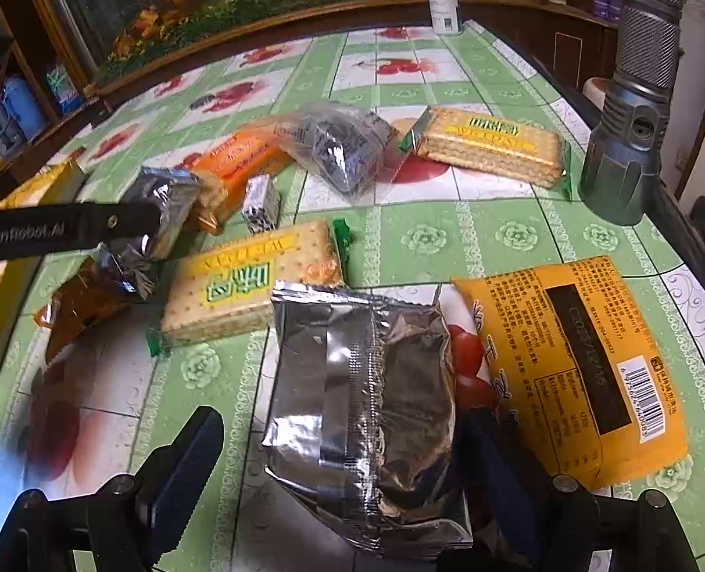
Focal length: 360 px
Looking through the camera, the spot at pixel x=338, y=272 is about 14.5 centimeters away.
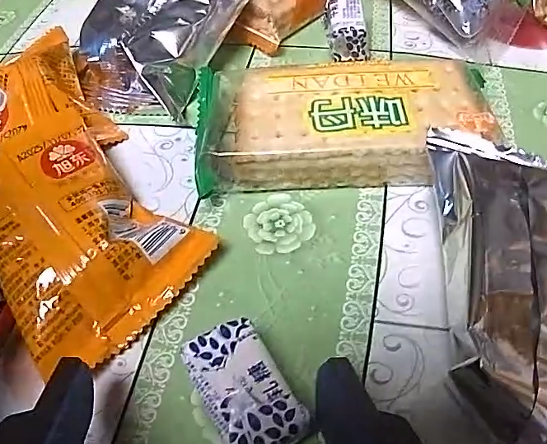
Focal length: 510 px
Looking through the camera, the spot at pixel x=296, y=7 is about 21.3 centimeters away.
